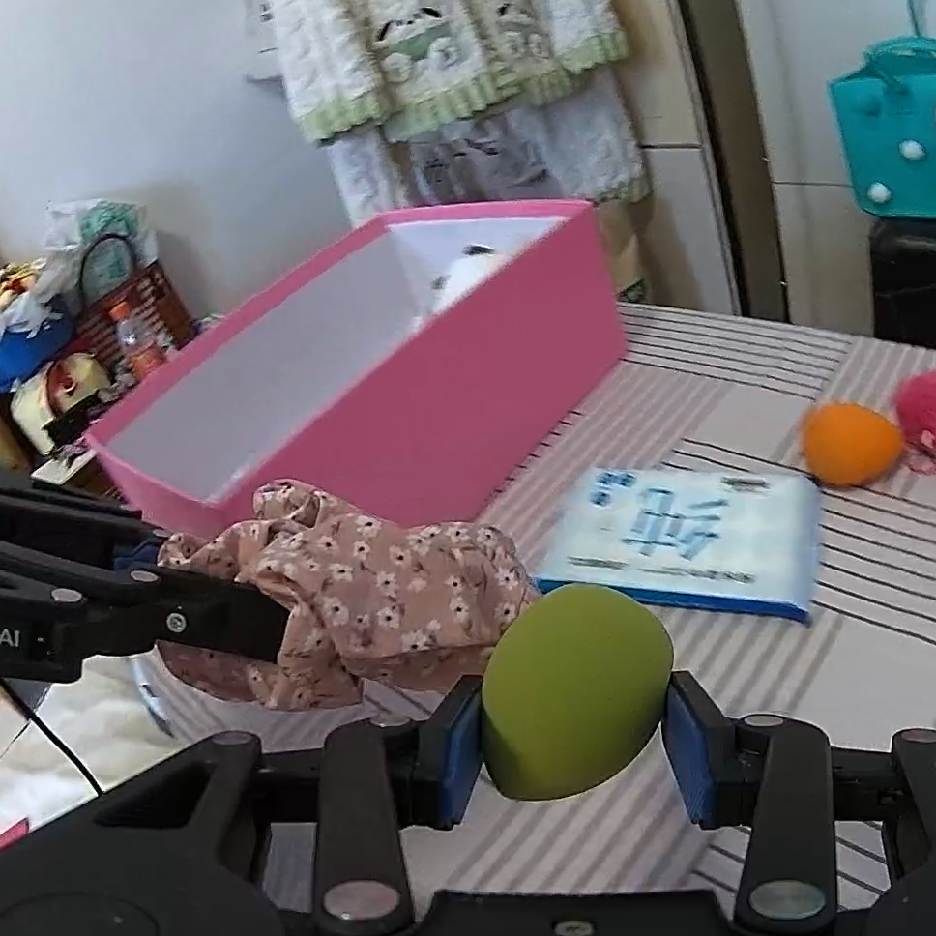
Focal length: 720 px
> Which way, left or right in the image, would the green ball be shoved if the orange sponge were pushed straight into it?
Left.
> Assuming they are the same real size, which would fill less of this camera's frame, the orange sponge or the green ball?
The orange sponge.
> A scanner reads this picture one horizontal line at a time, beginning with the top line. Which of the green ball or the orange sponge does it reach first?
The orange sponge.
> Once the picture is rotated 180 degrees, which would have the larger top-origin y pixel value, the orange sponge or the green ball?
The orange sponge.
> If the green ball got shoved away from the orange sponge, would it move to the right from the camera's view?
No.
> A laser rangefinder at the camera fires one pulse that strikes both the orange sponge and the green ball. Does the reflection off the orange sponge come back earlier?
No.
